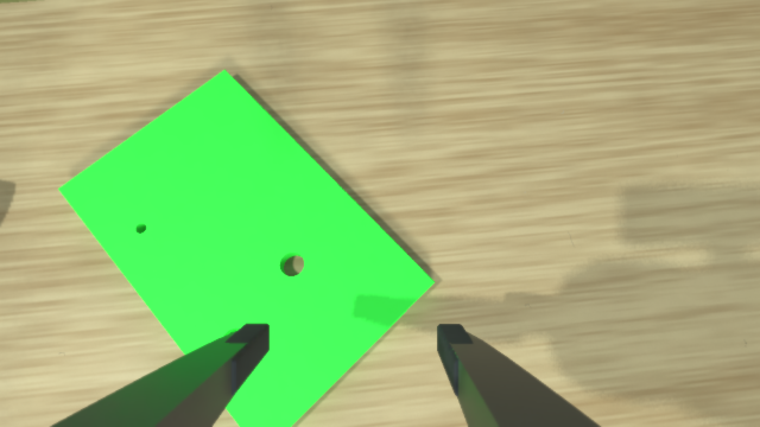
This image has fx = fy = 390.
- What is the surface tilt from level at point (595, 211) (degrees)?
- 0 deg
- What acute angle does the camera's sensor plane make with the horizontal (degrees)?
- 17 deg
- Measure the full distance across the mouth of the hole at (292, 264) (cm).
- 1.4 cm
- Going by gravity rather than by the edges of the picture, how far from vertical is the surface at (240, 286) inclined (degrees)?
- 90 deg
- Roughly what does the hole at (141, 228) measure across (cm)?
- 0.6 cm
